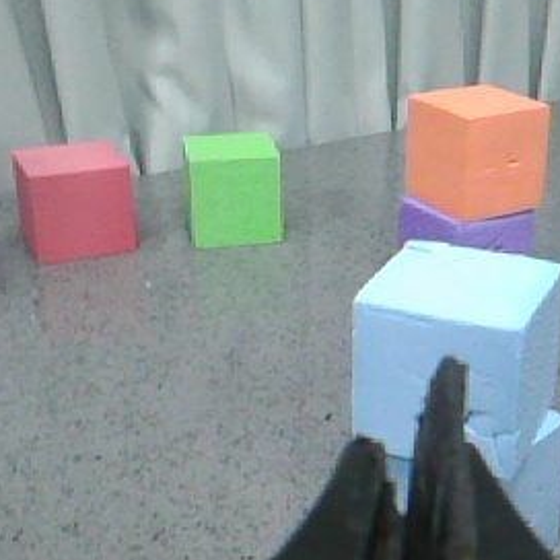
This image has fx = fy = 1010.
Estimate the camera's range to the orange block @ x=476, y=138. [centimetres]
around 55.5 cm
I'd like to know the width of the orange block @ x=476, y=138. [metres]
around 0.081 m
